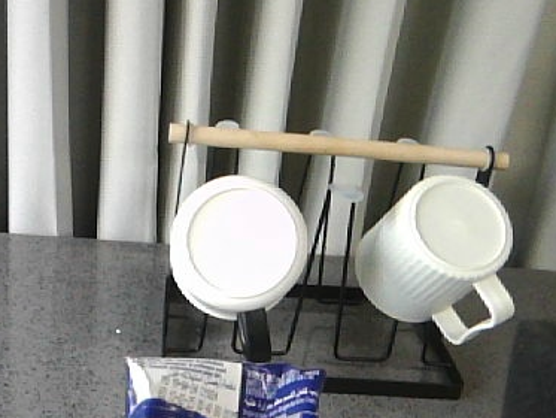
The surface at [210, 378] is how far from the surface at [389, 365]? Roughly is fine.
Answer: 37 centimetres or so.
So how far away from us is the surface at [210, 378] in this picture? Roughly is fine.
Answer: The surface at [210, 378] sits about 24 centimetres away.
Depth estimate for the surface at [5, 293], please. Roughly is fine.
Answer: It's 60 centimetres away.
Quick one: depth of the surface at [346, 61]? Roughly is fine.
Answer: The surface at [346, 61] sits about 65 centimetres away.
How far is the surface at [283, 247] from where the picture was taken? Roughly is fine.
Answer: That's 45 centimetres.
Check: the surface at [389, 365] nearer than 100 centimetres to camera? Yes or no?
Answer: Yes.
